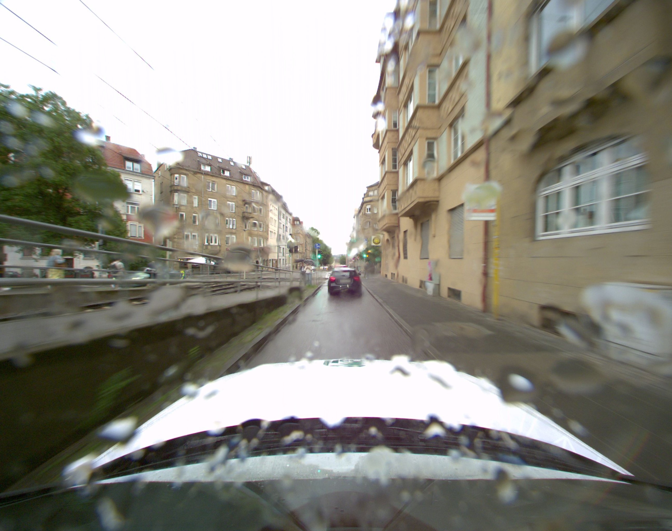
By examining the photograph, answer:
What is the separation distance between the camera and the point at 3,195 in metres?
17.6

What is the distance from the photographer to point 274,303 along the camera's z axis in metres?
7.82

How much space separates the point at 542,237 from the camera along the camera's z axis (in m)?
5.53

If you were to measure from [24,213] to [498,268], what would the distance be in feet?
99.7

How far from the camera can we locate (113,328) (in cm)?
258

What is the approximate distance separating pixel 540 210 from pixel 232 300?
7464mm

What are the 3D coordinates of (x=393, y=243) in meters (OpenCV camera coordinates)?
(4.64, -1.81, 22.11)

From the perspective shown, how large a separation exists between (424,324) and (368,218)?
160 ft

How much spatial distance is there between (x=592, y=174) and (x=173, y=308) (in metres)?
7.64

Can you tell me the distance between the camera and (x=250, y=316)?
5735mm

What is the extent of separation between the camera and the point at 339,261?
12.5 metres

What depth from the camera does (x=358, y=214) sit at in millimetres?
70724

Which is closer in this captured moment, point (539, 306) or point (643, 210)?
point (643, 210)

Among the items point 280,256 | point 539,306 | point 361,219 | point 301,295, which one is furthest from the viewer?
point 280,256

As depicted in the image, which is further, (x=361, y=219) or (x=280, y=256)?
(x=280, y=256)

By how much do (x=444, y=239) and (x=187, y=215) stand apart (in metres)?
47.9

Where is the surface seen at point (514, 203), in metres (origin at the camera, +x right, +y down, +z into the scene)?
(4.31, -1.50, 6.25)

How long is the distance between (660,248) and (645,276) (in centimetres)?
40

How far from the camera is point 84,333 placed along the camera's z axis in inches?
90.0

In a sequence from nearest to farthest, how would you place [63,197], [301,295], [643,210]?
[643,210]
[301,295]
[63,197]

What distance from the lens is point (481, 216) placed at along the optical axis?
6.46 m

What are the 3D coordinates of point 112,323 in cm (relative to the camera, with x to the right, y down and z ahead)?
(-260, 66, 286)

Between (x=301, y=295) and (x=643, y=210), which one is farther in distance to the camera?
(x=301, y=295)
